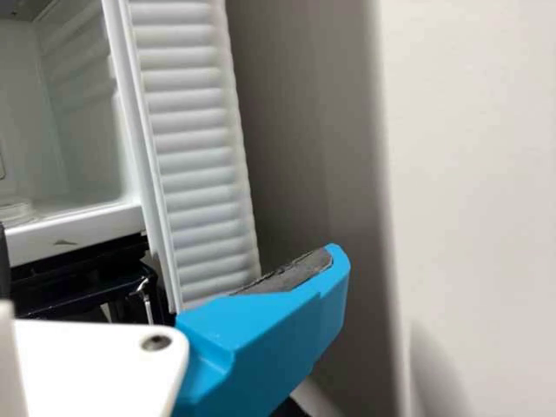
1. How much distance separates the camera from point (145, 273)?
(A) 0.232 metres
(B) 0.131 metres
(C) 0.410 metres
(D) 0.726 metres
(C) 0.410 metres
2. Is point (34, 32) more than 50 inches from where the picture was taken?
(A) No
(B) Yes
(A) No
